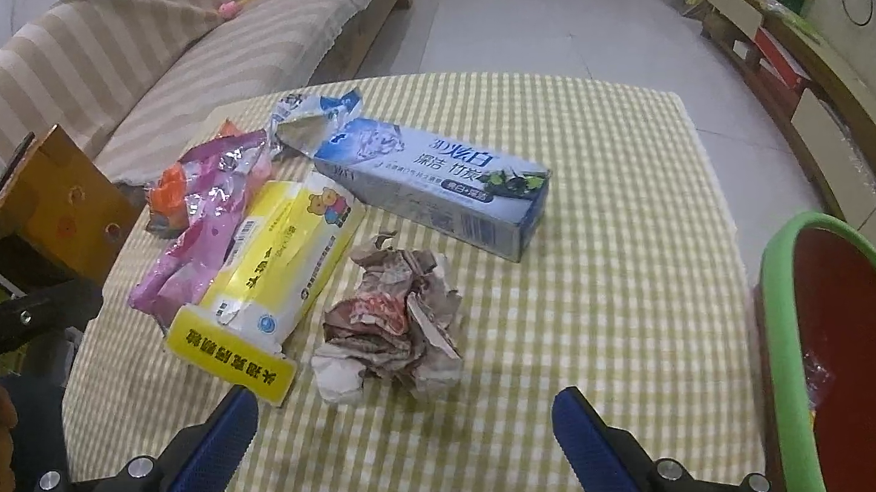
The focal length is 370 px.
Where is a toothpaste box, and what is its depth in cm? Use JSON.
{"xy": [434, 186], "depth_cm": 19.9}
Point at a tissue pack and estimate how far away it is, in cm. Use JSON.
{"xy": [271, 273], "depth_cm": 19.8}
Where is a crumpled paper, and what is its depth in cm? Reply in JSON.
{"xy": [389, 328], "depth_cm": 15.5}
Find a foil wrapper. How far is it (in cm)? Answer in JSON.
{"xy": [201, 231], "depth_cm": 21.8}
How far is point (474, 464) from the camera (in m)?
0.162
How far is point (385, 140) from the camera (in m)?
0.227
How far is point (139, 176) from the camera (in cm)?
47.3
